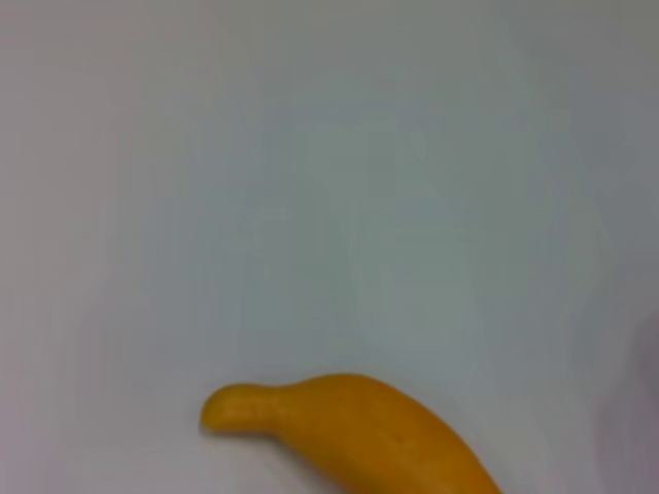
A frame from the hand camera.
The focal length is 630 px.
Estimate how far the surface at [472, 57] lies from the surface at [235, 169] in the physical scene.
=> Around 185 millimetres, point to point.
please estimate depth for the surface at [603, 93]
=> About 410 millimetres.
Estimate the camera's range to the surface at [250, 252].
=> Roughly 291 millimetres.
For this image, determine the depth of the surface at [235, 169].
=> It's about 318 millimetres away.
